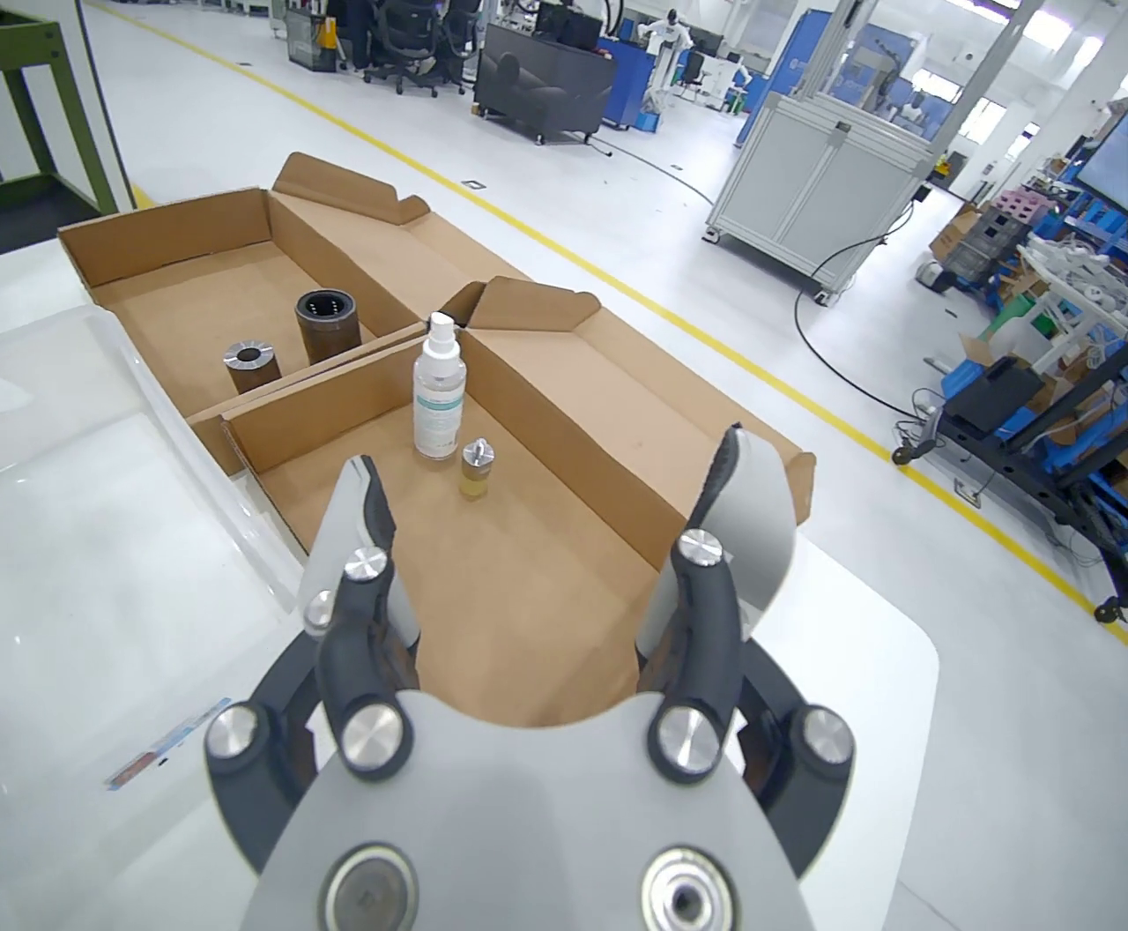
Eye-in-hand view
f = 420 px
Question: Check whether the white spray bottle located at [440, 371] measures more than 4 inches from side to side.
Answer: No.

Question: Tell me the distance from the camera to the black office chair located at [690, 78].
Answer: Around 235.7 inches.

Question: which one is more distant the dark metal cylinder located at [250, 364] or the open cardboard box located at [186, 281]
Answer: The open cardboard box.

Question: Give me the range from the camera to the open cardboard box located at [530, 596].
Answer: Around 12.8 inches.

